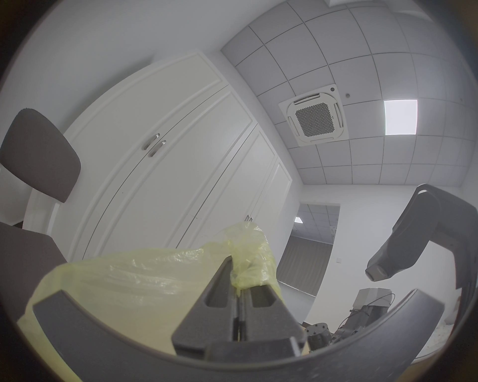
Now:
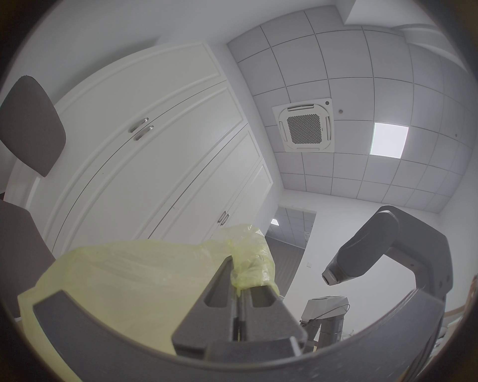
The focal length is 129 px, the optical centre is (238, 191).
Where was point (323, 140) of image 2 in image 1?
[336, 128]
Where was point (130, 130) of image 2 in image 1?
[143, 148]
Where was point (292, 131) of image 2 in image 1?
[303, 124]
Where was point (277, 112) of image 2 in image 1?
[284, 108]
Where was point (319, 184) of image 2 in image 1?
[339, 174]
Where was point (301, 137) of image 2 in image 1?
[313, 129]
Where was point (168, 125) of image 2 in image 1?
[180, 138]
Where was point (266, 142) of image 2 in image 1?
[278, 140]
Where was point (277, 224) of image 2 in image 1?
[301, 221]
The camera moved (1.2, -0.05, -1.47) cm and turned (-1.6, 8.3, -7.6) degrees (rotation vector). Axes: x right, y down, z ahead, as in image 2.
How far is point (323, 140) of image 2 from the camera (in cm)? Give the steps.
Same point in image 1: (336, 128)
Lens distortion: too large to triangulate
Estimated depth ≈ 174.3 cm
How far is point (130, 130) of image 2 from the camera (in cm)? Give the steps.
Same point in image 1: (143, 148)
Lens distortion: too large to triangulate
Estimated depth ≈ 44.8 cm
